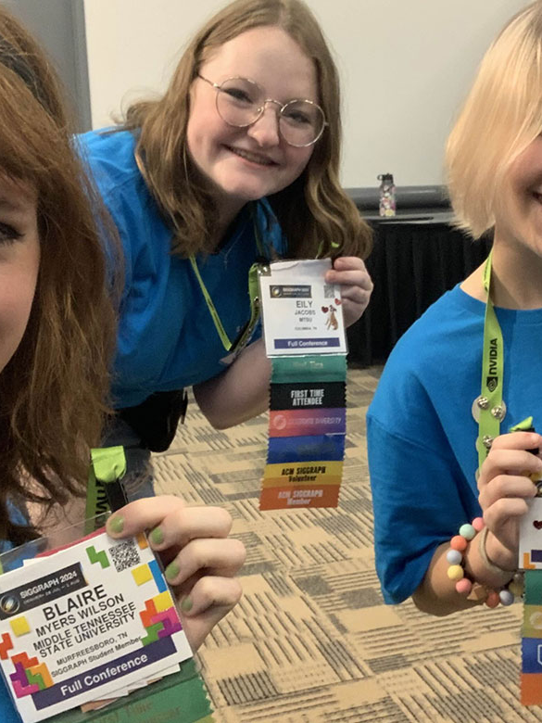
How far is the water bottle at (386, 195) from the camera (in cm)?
571.1
